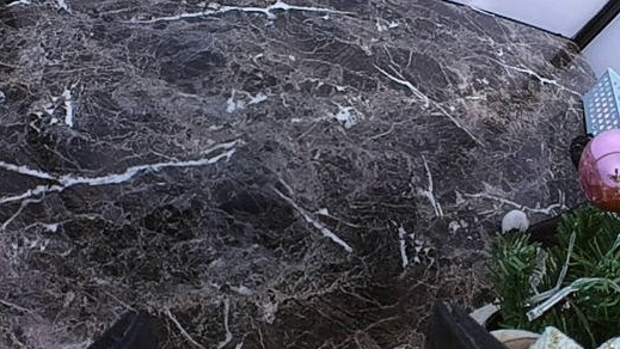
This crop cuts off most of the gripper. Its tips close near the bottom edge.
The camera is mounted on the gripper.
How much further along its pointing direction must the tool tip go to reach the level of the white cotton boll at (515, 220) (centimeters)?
26.0 centimeters
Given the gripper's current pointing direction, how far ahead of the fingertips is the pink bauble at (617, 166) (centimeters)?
8.0 centimeters
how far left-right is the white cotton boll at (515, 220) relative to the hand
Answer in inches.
right 10.2 inches
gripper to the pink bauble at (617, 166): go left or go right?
right
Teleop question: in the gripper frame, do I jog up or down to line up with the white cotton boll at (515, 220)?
down
